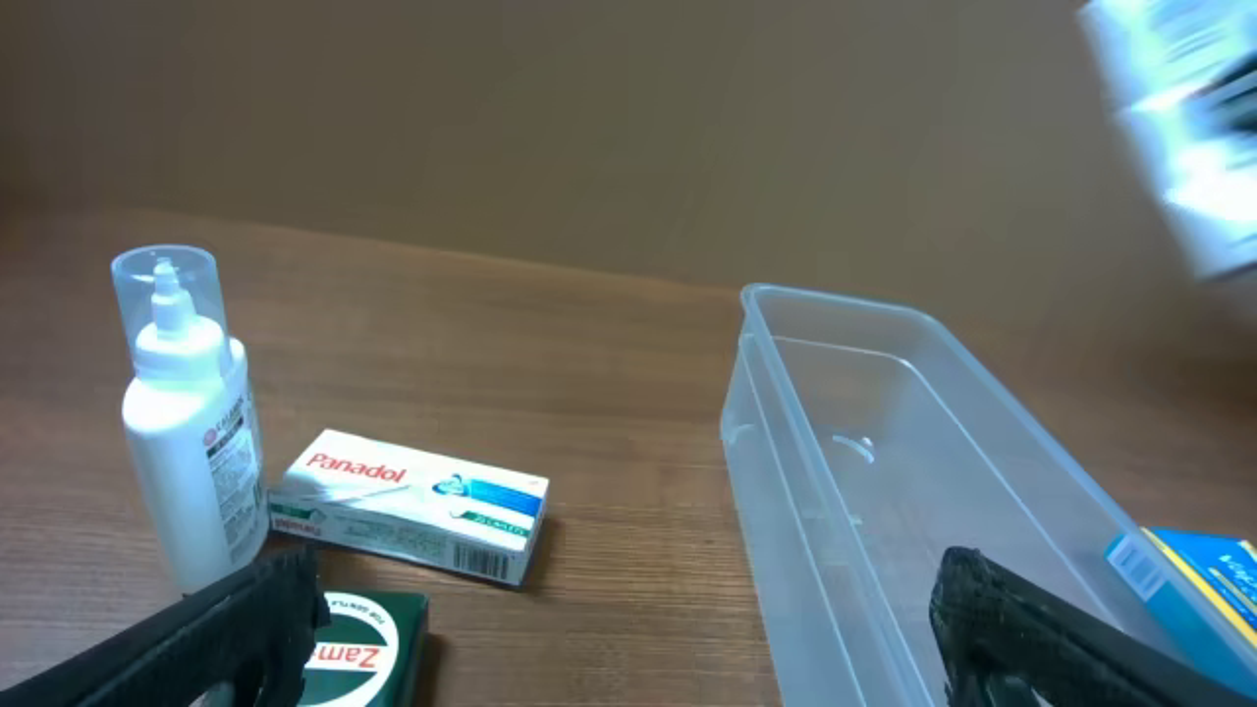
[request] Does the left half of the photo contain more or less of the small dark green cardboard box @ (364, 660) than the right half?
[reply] More
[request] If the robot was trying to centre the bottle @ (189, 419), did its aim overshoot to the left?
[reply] No
